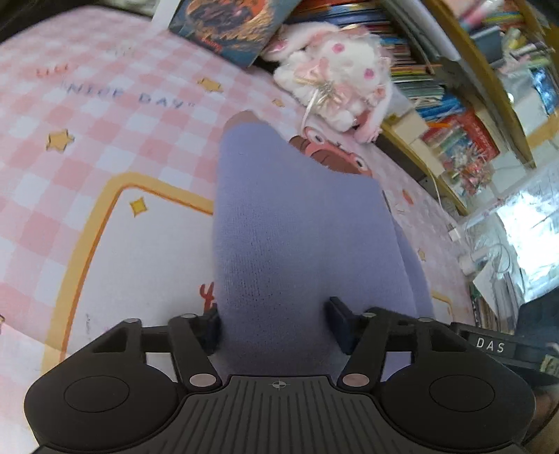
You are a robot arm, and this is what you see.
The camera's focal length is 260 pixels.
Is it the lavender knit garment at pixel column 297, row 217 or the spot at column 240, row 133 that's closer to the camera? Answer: The lavender knit garment at pixel column 297, row 217.
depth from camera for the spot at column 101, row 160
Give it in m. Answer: 0.157 m.
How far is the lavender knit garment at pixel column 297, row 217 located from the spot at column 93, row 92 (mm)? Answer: 233 mm.
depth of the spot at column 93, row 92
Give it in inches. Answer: 6.8 in.
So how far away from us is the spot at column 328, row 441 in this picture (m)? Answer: 0.039 m.
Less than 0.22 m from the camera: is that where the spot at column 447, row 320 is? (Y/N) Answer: N.
